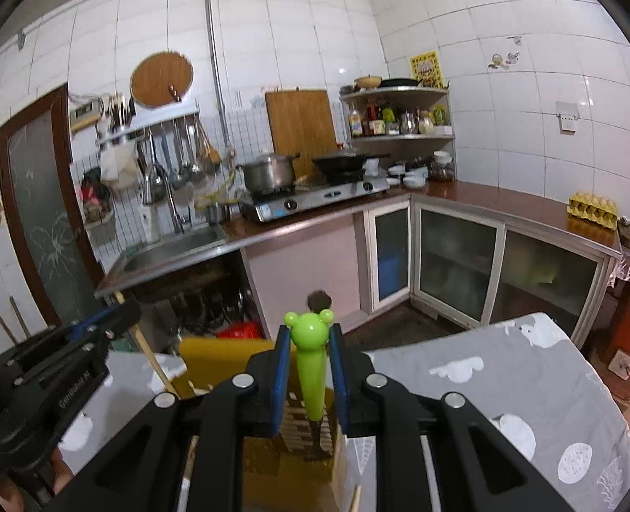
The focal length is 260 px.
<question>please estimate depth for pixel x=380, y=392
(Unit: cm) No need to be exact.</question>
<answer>about 7 centimeters</answer>
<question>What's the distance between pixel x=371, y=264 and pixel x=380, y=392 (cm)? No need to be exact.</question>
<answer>about 126 centimeters</answer>
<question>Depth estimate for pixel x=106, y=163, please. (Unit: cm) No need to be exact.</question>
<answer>about 88 centimeters</answer>
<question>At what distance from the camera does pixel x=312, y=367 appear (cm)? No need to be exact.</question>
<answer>about 12 centimeters</answer>
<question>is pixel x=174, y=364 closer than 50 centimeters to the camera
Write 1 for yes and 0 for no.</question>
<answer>1</answer>
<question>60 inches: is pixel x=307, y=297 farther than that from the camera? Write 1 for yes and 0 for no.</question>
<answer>0</answer>
